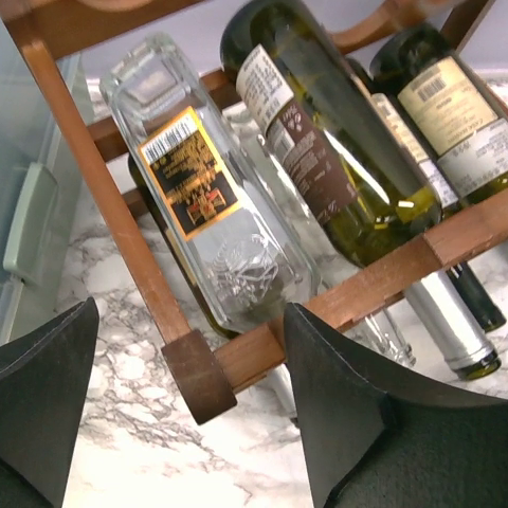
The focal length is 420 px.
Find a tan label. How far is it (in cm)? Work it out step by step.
Pixel: (441, 101)
Opposite edges: (421, 73), (468, 135)
Size in the image = sqrt((468 - 421)^2 + (135 - 73)^2) = 78 px
True size ≈ 7.8 cm
Depth = focal length * true size / size in the image = 420 * 7.8 / 78 = 42.0 cm
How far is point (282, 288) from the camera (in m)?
0.242
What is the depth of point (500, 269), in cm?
42.3
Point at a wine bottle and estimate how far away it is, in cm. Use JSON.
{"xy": [465, 280], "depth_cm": 37.5}
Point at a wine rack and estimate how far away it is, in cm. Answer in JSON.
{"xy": [49, 31], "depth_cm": 21.9}
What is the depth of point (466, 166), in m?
0.397
